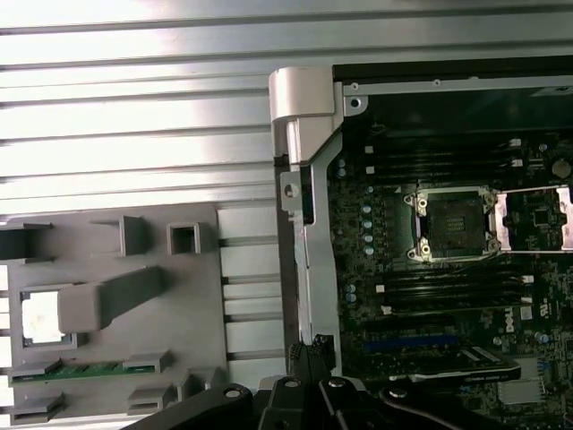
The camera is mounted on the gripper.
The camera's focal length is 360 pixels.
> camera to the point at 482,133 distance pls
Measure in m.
about 0.360 m
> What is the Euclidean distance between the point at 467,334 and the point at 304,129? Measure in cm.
about 28.4 cm
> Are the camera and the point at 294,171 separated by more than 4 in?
yep
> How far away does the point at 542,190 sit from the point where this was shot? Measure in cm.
about 36.4 cm
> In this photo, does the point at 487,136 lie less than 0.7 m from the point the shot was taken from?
yep
